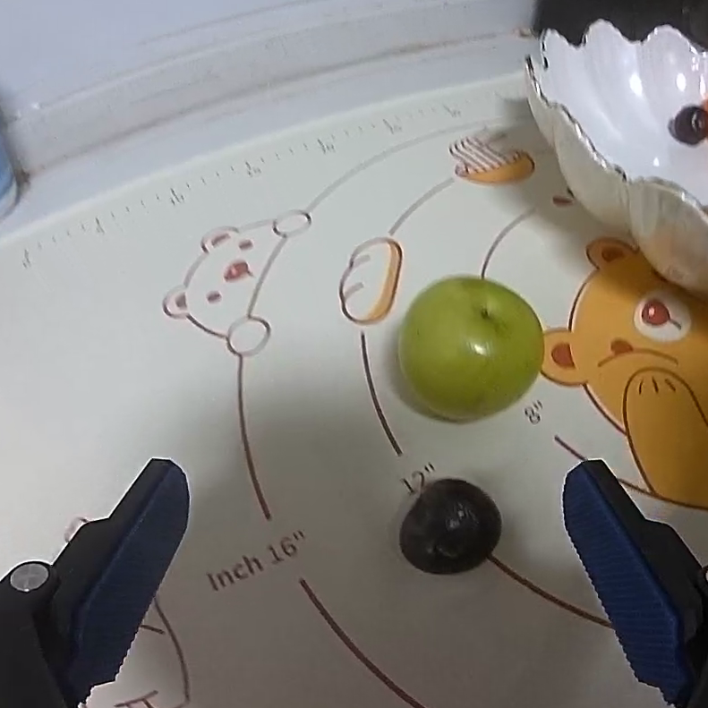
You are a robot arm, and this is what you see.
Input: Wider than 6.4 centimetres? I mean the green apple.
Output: no
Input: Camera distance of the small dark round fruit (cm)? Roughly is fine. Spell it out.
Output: fourteen centimetres
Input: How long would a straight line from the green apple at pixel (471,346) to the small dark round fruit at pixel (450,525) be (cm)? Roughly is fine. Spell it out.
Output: five centimetres
